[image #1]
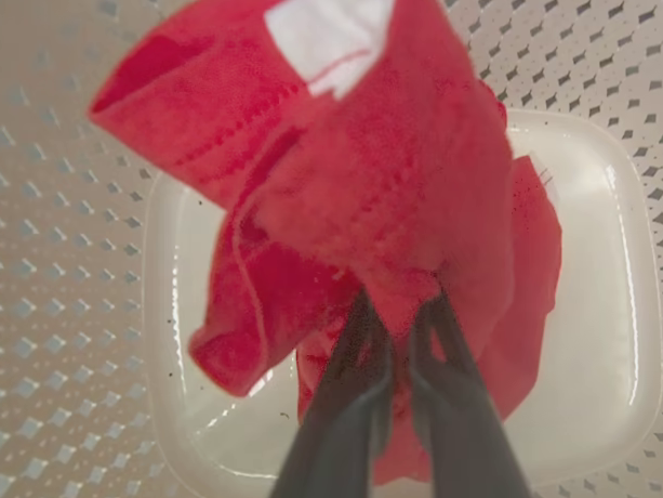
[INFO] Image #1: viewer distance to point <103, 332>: 21.8 cm
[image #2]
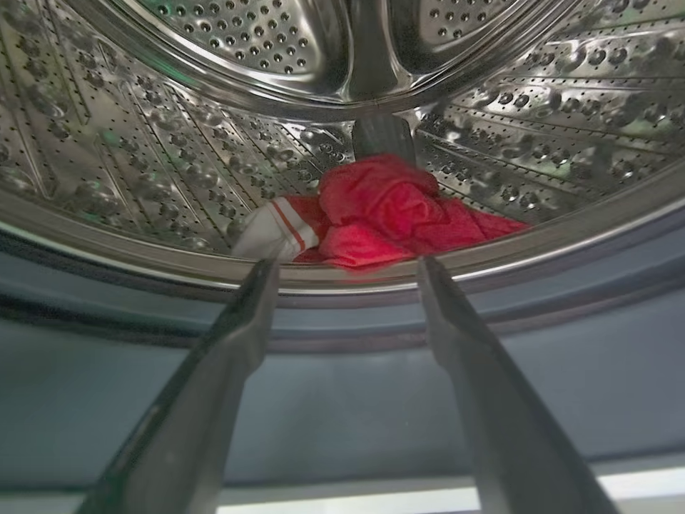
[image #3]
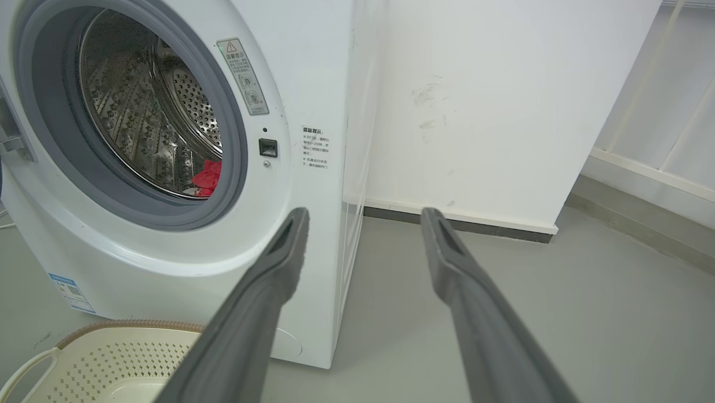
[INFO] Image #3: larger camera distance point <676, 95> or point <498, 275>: point <676, 95>
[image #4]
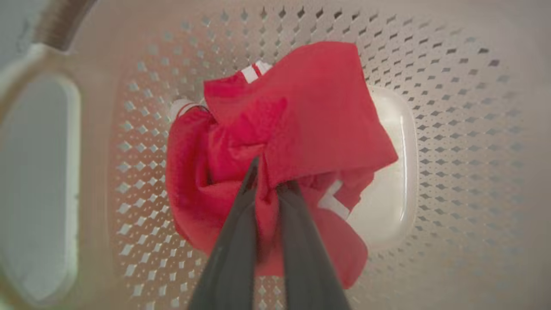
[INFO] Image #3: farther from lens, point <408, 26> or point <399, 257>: point <399, 257>
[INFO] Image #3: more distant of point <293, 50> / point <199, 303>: point <199, 303>
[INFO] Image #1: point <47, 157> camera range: 18.6 cm
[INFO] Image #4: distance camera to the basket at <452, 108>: 19.1 cm
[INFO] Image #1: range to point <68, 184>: 19.7 cm
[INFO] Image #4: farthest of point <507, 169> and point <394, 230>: point <394, 230>
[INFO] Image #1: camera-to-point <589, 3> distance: 18.2 cm
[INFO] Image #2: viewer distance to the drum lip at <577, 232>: 17.3 cm
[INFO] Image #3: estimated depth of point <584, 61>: 73.9 cm
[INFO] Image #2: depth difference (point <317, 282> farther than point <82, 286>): 4.6 cm
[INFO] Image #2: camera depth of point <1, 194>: 12.3 cm
